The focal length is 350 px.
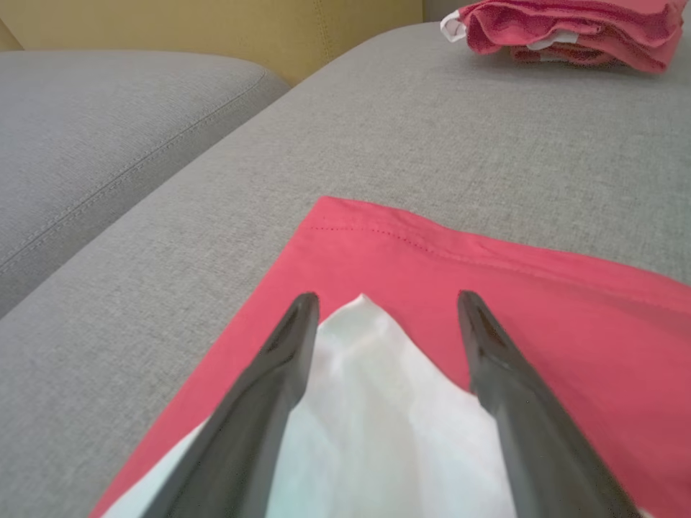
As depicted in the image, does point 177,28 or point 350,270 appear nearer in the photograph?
point 350,270

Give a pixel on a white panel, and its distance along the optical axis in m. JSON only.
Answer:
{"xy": [371, 403], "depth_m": 0.096}

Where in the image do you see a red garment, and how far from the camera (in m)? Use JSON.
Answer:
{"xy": [645, 345], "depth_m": 0.085}

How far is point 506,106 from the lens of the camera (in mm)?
211

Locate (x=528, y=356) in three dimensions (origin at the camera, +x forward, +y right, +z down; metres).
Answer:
(0.094, 0.052, 0.028)

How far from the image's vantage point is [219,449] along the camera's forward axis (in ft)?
0.200

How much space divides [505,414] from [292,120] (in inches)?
10.00

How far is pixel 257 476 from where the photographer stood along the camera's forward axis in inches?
2.48

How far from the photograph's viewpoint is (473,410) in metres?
0.086

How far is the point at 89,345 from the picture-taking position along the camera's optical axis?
0.153 m

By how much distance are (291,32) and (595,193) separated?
48.3 centimetres

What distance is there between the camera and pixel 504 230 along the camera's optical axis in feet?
0.462

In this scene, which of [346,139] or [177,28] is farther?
[177,28]

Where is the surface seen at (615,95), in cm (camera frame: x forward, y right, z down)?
(20.2, 16.8, -10.3)

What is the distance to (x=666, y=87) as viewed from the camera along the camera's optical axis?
201 mm

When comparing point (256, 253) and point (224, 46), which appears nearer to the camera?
point (256, 253)

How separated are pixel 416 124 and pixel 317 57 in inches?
14.44

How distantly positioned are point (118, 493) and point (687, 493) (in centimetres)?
14.3

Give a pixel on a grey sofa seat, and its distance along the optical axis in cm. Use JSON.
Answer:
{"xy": [501, 144], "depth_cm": 18.4}

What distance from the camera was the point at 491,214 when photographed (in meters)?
0.149
